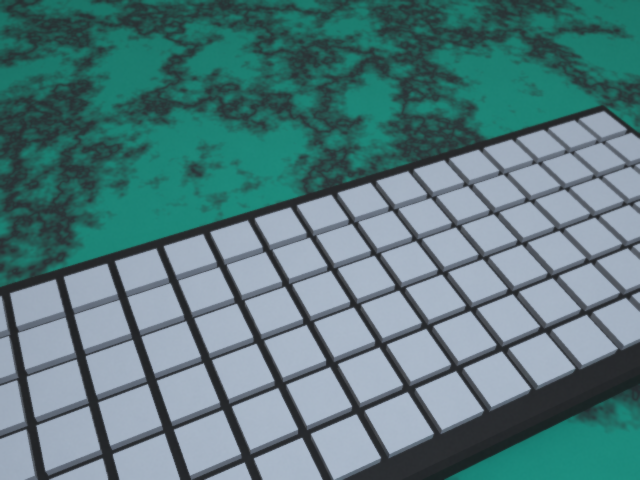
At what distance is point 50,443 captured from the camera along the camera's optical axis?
197 millimetres

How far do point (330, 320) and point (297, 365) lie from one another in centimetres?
2.2

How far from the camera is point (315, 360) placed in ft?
0.723

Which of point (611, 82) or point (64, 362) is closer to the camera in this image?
point (64, 362)

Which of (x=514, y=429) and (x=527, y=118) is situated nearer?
(x=514, y=429)

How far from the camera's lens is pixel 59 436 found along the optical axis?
199mm

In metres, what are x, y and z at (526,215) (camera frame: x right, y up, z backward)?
(0.086, 0.010, -0.272)

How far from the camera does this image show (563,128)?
0.314m

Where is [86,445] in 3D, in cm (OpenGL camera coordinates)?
(-7.1, -6.2, -19.7)

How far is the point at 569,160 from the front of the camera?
297mm

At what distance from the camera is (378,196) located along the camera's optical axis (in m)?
0.277

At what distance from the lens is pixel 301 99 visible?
1.157 feet

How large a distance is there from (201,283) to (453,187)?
4.63 inches

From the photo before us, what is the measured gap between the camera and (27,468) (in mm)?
192

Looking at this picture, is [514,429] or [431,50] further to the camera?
[431,50]

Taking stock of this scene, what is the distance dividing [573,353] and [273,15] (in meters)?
0.288

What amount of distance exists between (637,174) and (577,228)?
0.166ft
